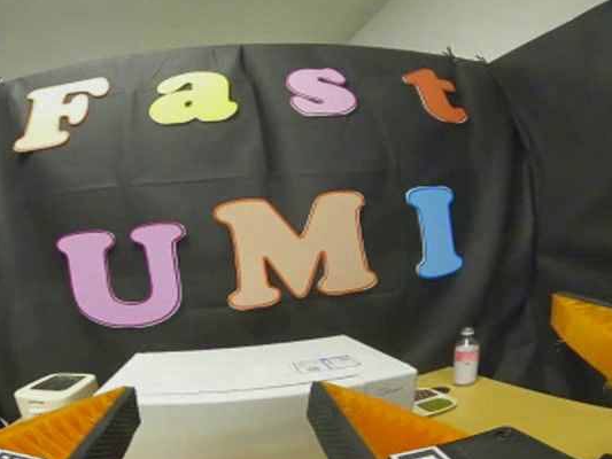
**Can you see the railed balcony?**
No

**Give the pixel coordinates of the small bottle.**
x=463, y=355

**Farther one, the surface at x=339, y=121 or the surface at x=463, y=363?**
The surface at x=339, y=121

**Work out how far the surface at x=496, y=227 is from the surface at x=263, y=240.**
60.7 cm

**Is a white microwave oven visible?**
Yes

